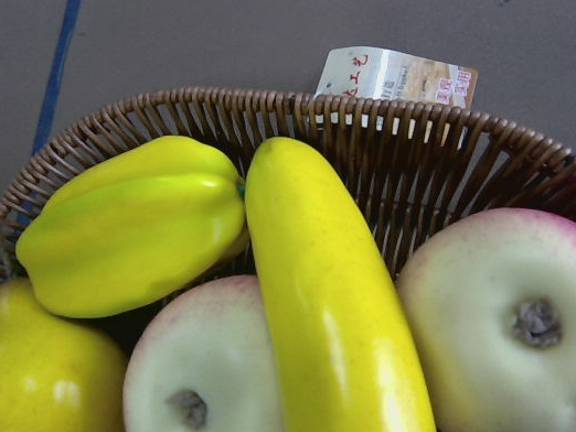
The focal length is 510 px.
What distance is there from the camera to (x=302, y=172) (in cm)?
17.8

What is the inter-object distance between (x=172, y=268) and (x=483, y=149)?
0.422ft

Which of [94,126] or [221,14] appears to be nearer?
[94,126]

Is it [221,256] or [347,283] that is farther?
[221,256]

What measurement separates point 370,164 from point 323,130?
25 millimetres

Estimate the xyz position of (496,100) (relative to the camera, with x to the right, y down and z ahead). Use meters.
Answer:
(0.095, -0.052, 0.229)

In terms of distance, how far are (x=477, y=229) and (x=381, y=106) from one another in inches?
2.55

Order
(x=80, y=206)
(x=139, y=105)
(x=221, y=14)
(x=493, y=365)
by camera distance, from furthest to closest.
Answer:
(x=221, y=14) → (x=139, y=105) → (x=80, y=206) → (x=493, y=365)

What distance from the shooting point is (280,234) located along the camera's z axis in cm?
16.3

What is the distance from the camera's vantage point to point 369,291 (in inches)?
5.94

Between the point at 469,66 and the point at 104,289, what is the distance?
187 mm

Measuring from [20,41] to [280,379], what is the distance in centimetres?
27.7

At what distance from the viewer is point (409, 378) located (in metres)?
0.142

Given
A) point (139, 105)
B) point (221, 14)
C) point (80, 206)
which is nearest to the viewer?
point (80, 206)

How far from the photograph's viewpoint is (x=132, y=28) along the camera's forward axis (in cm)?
29.0

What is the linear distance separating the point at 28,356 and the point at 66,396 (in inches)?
0.82

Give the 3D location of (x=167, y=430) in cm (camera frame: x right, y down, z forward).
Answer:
(-3.8, 6.8, 16.6)

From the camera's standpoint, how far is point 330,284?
0.149m

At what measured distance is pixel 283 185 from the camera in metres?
0.174

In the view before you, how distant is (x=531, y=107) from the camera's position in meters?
0.224

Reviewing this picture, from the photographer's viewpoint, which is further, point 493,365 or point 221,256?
point 221,256

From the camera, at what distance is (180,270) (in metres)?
0.193

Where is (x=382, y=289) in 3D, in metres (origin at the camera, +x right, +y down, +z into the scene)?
(0.028, 0.022, 0.154)
